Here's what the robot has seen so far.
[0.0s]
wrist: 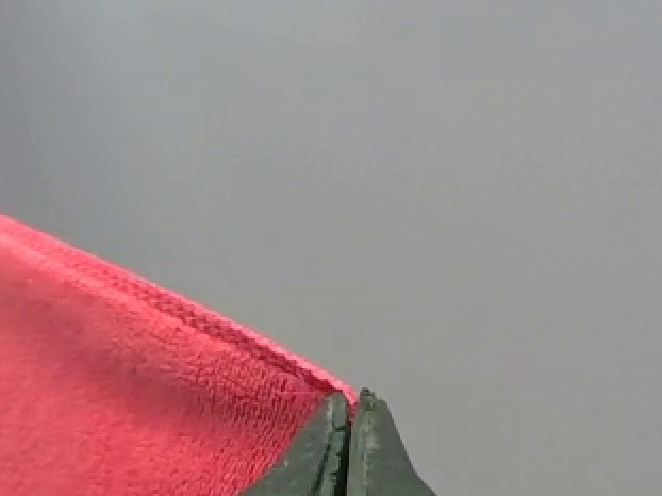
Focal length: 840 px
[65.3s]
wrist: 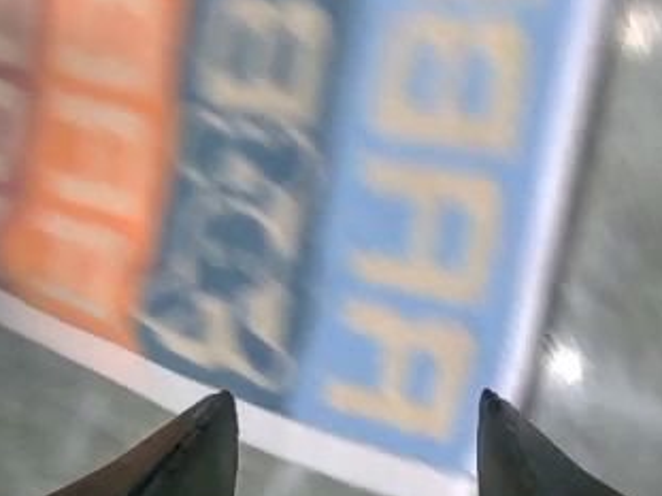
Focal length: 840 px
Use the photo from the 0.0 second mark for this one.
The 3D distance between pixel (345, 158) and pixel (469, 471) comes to 11.8 in.
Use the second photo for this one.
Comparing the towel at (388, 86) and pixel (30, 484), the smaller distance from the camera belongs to the towel at (388, 86).
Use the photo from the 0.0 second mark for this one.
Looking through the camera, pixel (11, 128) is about 36.6 in away.
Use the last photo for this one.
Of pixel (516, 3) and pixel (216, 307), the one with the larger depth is pixel (216, 307).
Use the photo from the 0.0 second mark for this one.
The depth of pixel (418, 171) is 27.7 in.
